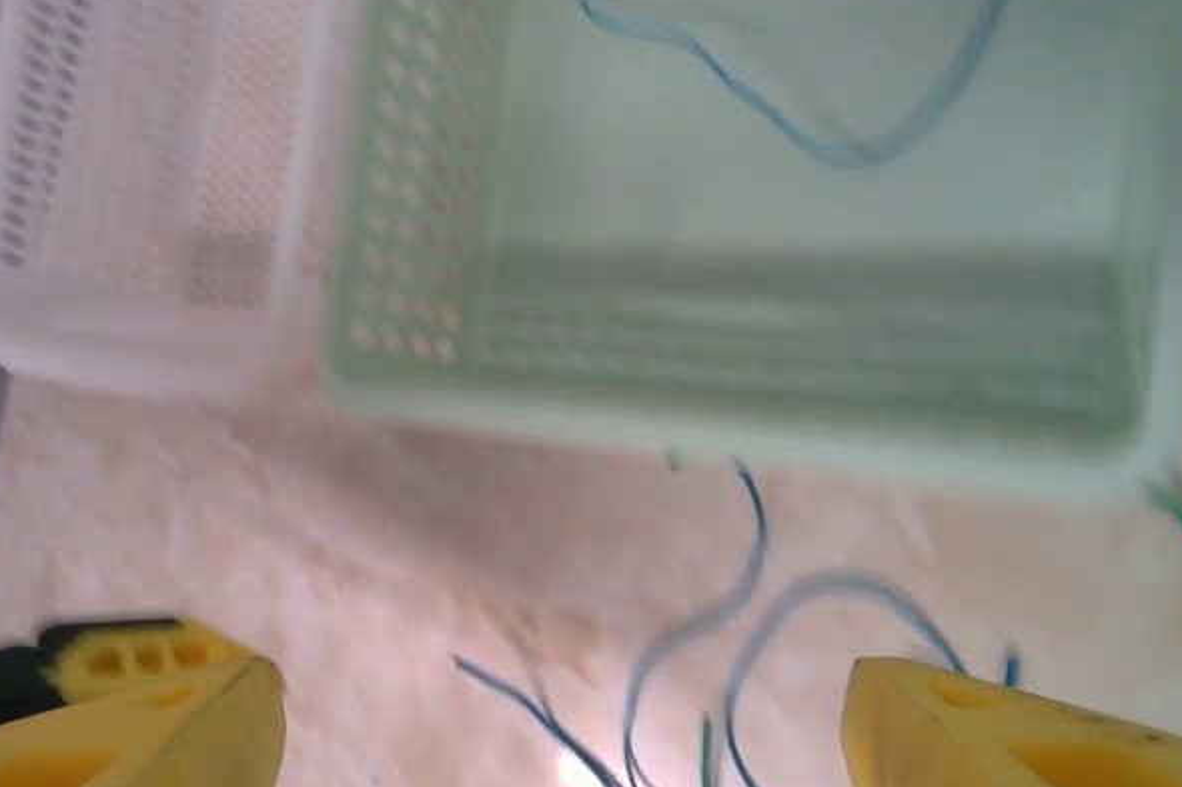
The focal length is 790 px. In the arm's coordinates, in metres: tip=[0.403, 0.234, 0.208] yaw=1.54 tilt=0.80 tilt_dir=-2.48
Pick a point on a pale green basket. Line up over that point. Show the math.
Pale green basket: pixel (592, 255)
Going straight down, the gripper lands at: (887, 573)
Offset right in the picture ≈ -0.106 m
Offset up in the picture ≈ 0.125 m
Picture right, in the arm's axes = (cos(yaw), sin(yaw)) = (cos(1.54), sin(1.54)) = (0.031, 1.000)
Picture up, in the arm's axes = (-sin(yaw), cos(yaw)) = (-1.000, 0.031)
Move = offset right · picture right + offset up · picture up = -0.106 · (0.031, 1.000) + 0.125 · (-1.000, 0.031) = (-0.128, -0.102) m
Goal = tip + move = (0.403, 0.234) + (-0.128, -0.102) = (0.275, 0.132) m
Length of the move = √((-0.128)² + (-0.102)²) = 0.164 m
Lined up before the move (within 0.02 m)? 0.164 ≥ 0.02, so no
